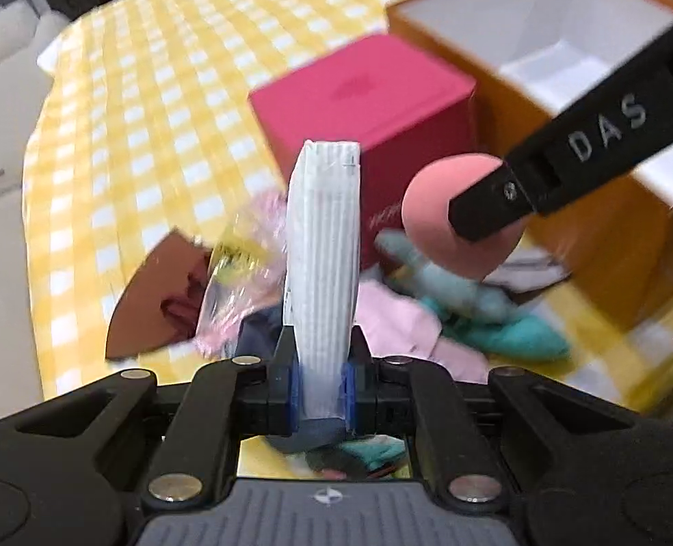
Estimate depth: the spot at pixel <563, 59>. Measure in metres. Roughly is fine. That's 0.45 metres.
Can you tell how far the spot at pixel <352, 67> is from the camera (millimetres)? Around 321 millimetres.
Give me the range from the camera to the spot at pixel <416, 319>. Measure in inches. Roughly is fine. Approximately 11 inches.
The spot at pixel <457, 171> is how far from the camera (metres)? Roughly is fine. Roughly 0.19 metres.
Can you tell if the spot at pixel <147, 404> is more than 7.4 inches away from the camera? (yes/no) no
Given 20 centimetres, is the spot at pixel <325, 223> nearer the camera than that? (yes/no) yes
